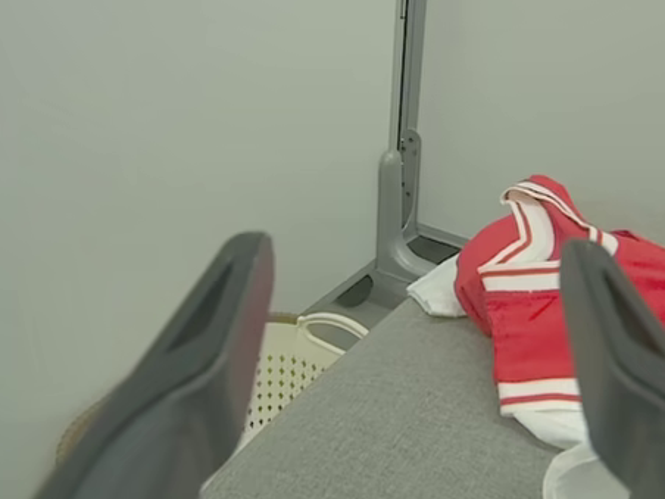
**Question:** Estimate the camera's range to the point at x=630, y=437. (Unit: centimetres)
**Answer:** 7.9

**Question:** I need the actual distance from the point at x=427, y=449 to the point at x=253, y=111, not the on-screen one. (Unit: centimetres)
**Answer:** 48.8

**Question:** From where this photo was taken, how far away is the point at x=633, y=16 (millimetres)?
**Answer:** 866

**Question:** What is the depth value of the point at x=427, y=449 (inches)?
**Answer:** 13.6

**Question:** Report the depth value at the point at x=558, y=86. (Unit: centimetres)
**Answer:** 96.1

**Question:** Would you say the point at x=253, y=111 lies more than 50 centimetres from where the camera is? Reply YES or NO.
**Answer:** YES

